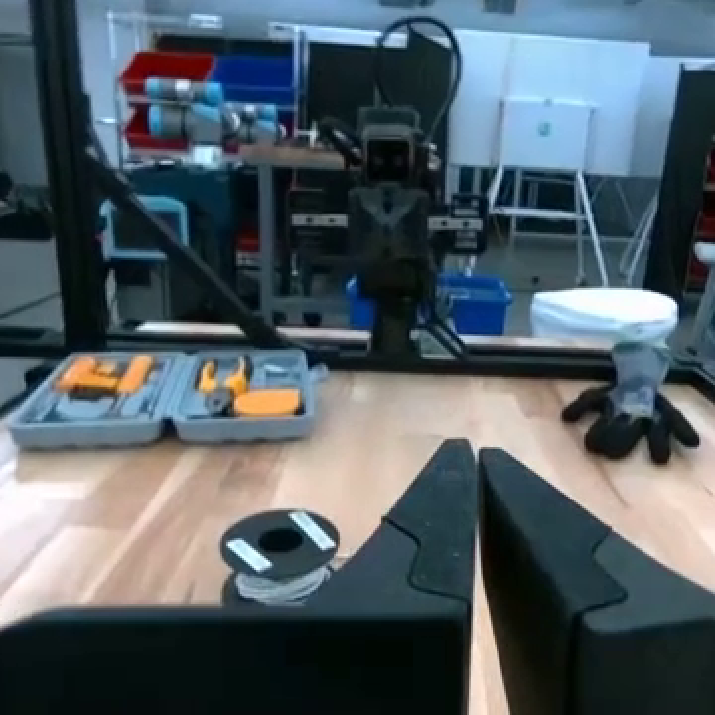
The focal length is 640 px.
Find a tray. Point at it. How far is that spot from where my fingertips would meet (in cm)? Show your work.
Where the fingertips would meet: at (478, 470), depth ≈ 10.9 cm
Tray: at (88, 418), depth ≈ 54.5 cm
Ahead = object depth - fingertip depth = 54.5 - 10.9 = 43.6 cm
Right of the fingertips ≈ -29.0 cm
Down from the fingertips ≈ 3.0 cm
Straight-line distance = √(ahead² + right² + down²) = √(43.6² + (-29.0)² + 3.0²) = 52.4 cm
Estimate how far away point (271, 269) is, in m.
2.535
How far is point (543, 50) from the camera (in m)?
4.470
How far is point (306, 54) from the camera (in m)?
3.838
